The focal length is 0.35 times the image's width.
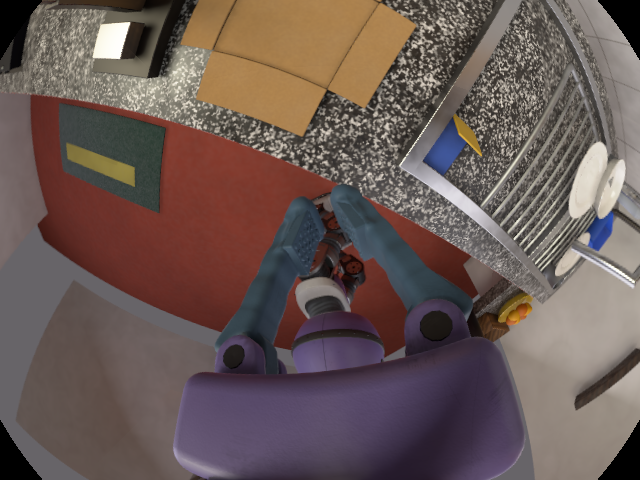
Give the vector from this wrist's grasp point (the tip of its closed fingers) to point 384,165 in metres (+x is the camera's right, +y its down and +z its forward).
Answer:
(0.101, -0.103, 0.203)

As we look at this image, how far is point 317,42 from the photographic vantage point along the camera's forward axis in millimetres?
211

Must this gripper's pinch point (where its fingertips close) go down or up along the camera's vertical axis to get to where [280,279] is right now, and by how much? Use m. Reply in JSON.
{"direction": "down", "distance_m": 0.036}

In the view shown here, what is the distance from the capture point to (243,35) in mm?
197

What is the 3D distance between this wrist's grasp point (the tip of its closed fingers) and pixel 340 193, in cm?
2.1

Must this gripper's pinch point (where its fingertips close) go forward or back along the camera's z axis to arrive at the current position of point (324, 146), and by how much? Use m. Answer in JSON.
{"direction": "forward", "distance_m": 0.184}

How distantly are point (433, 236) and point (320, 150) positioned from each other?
156.0 cm

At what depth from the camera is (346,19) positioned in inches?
7.36

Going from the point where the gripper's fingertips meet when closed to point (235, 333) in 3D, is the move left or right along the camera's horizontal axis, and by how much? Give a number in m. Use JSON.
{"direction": "left", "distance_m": 0.036}

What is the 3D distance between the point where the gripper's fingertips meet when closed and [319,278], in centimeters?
77.6

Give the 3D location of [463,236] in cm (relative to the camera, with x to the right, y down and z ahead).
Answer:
(32.9, -0.8, 43.4)

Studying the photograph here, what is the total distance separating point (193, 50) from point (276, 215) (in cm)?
127.6

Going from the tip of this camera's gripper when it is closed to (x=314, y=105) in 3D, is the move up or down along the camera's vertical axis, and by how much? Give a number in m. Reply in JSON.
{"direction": "up", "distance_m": 0.169}

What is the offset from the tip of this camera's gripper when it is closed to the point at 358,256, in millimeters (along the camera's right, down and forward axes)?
(299, 148, 1585)

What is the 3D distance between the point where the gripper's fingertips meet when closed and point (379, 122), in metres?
0.238

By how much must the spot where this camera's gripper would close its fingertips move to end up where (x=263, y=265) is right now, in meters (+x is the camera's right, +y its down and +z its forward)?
(-0.030, 0.030, -0.035)

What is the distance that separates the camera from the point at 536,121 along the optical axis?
243 millimetres

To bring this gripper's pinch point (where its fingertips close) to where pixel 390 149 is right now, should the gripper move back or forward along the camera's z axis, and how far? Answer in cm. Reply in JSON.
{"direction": "forward", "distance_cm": 18.4}

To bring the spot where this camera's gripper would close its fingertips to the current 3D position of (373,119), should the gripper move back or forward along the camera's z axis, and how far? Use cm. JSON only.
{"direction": "forward", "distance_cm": 15.4}

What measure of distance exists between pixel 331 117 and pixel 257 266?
1.644 metres
